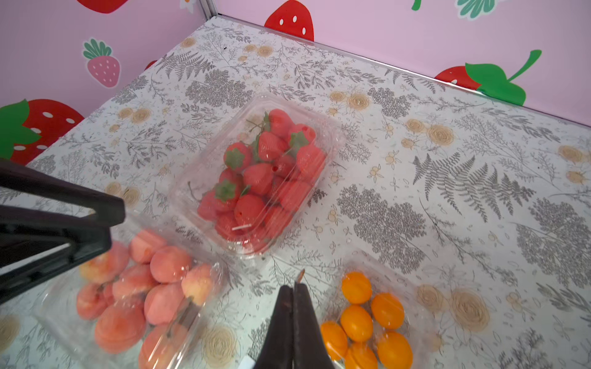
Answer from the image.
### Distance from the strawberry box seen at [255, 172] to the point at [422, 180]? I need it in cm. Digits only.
25

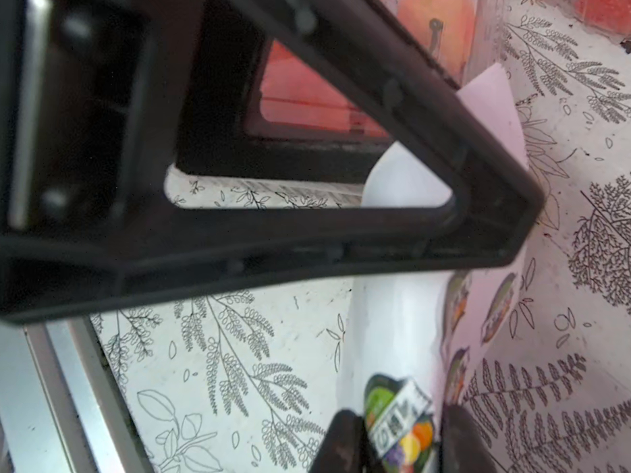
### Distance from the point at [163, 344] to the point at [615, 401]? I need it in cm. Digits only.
19

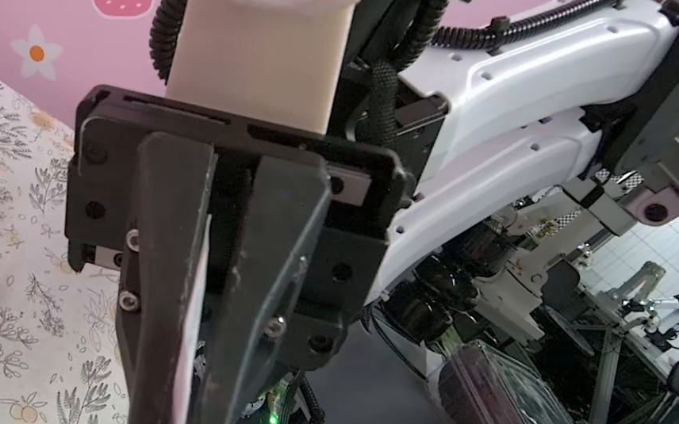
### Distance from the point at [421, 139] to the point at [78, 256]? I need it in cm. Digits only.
17

